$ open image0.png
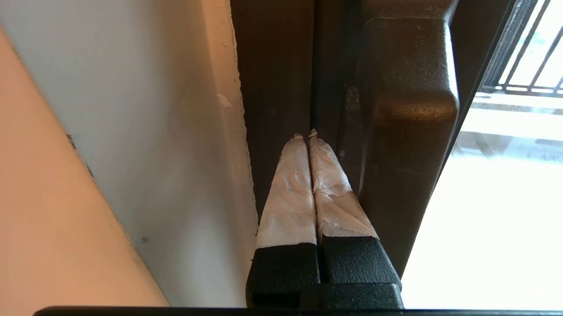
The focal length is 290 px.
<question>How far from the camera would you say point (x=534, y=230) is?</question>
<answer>~1.22 meters</answer>
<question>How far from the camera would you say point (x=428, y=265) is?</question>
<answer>~1.14 meters</answer>
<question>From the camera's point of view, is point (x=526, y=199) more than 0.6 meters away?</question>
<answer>Yes</answer>
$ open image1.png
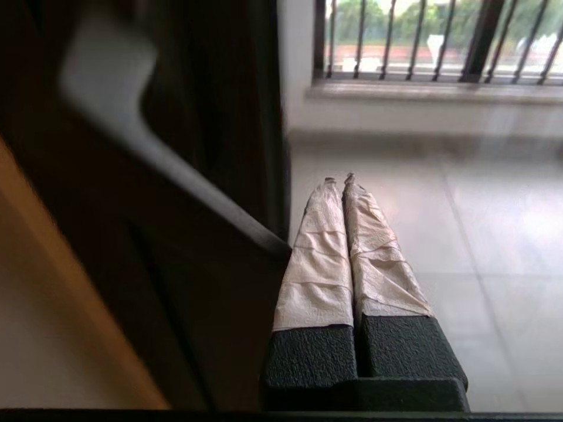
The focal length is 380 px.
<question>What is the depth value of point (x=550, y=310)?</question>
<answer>~1.21 meters</answer>
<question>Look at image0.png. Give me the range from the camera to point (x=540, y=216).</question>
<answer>~1.27 meters</answer>
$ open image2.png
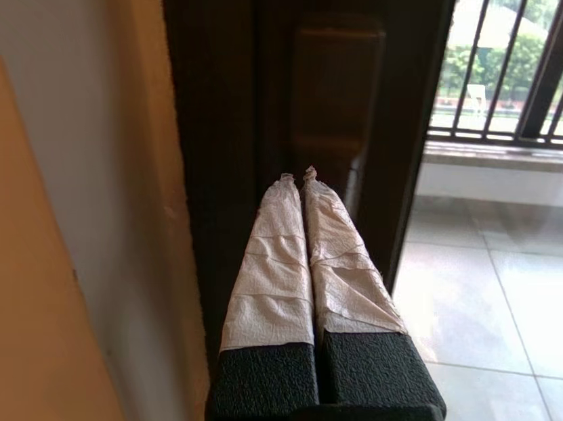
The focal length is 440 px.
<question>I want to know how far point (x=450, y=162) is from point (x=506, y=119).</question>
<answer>~0.34 meters</answer>
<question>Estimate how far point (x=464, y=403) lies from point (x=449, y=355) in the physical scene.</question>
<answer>~0.16 meters</answer>
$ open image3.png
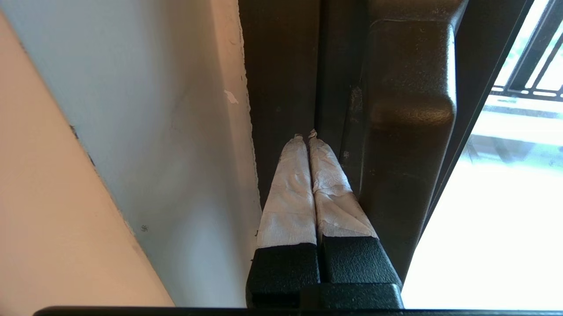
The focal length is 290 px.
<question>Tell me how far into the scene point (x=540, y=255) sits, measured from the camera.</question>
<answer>~1.13 meters</answer>
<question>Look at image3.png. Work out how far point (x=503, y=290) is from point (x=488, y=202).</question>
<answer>~0.43 meters</answer>
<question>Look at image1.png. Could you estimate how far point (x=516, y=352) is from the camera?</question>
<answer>~1.12 meters</answer>
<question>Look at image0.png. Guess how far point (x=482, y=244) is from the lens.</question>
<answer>~1.19 meters</answer>
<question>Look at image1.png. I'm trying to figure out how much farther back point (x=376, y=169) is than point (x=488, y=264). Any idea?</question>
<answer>~0.37 meters</answer>
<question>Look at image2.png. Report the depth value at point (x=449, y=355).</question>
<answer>~1.35 meters</answer>
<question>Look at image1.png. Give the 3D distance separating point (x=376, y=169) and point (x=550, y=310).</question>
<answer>~0.87 meters</answer>
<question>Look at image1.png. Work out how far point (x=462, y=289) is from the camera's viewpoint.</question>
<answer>~1.28 meters</answer>
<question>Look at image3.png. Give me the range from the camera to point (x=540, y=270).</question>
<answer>~1.09 meters</answer>
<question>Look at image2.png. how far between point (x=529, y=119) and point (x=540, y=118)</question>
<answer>~0.04 meters</answer>
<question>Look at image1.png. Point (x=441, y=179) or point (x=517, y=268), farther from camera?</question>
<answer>Point (x=441, y=179)</answer>
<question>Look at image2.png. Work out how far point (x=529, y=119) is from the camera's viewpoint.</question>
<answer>~1.82 meters</answer>
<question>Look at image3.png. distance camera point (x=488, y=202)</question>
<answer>~1.33 meters</answer>
